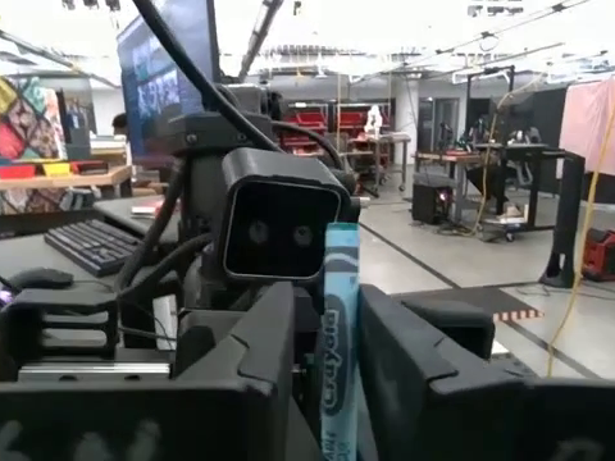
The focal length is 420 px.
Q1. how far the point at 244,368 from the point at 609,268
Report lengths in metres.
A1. 3.94 meters.

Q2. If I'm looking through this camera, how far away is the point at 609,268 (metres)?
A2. 3.25 meters.

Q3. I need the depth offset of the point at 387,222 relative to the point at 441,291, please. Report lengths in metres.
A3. 2.08 meters.

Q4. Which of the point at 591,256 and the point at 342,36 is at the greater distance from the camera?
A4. The point at 342,36.

